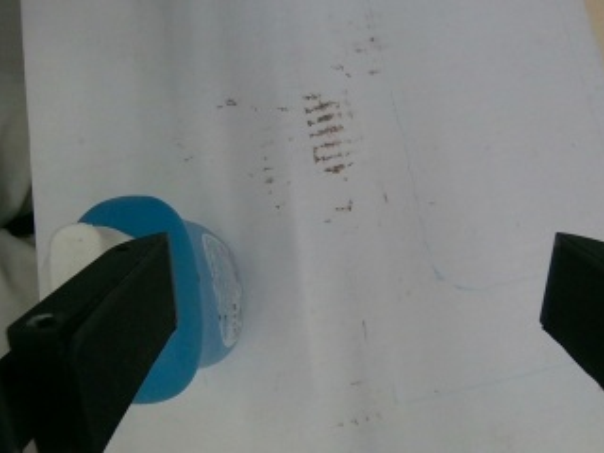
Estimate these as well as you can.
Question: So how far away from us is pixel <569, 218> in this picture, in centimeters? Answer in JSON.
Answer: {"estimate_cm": 33.4}

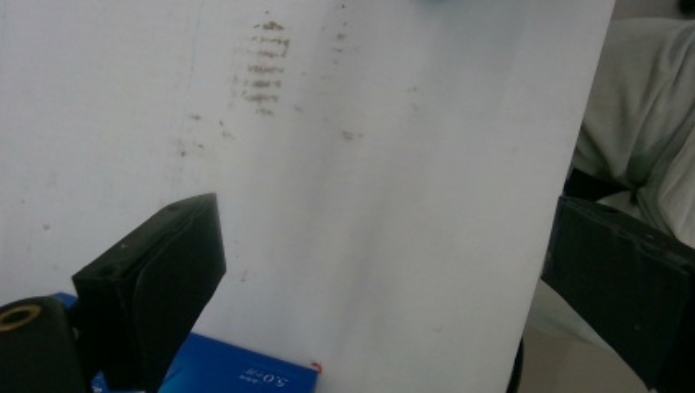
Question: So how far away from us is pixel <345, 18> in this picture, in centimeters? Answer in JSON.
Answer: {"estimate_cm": 26.8}

